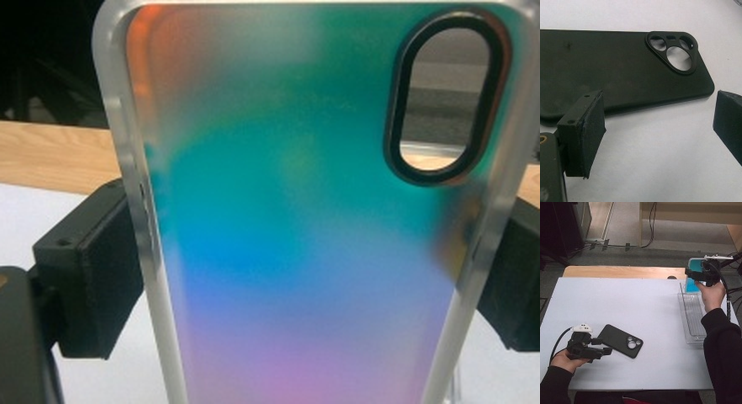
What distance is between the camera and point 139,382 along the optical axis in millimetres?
220

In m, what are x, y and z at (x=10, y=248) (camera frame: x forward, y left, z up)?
(0.300, 0.214, -0.038)

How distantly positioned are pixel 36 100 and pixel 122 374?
1.497 metres

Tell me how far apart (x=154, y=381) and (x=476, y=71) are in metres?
1.479

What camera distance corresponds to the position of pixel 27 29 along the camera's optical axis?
1229 millimetres

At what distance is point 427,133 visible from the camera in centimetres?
120.4

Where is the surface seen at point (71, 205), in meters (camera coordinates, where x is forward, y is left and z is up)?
(0.317, 0.173, -0.004)

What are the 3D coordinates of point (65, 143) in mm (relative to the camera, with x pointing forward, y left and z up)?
(406, 229, 65)

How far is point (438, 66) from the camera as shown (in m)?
1.370

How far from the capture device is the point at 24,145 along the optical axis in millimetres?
415

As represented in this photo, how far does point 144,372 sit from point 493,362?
7.97 inches

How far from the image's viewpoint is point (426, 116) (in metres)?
1.246

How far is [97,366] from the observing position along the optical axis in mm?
230

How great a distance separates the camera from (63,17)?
126.2cm

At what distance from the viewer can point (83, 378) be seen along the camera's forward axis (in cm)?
22.7

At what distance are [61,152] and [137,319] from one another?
24.4cm
